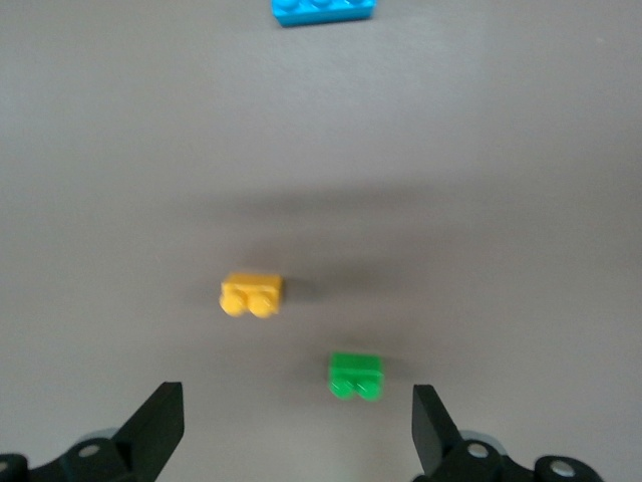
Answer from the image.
If the yellow block seen at <246, 291> were removed, would the number of items to the left of the gripper, from the camera's view, go down?
yes
If a finger tracing straight across the picture must touch the green two-stud brick seen at <355, 374> before the yellow block seen at <246, 291>, does it start from the left or right?
right
